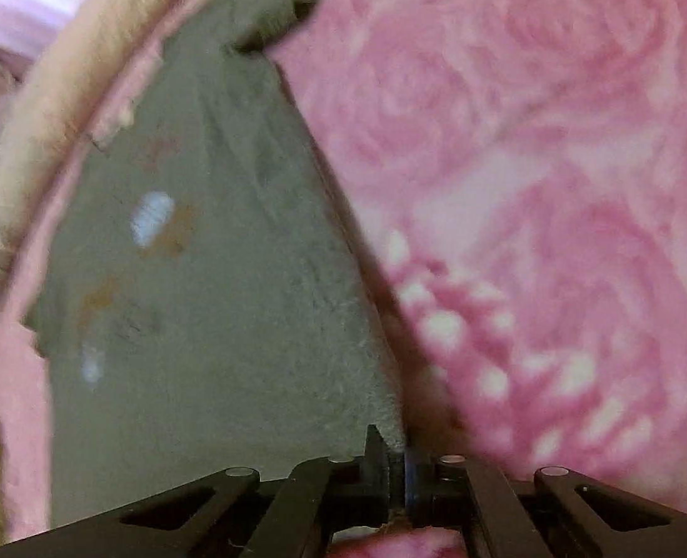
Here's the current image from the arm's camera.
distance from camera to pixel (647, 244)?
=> Roughly 13.1 cm
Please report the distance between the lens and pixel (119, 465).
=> Roughly 30.1 cm
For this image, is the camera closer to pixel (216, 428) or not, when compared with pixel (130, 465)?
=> Yes
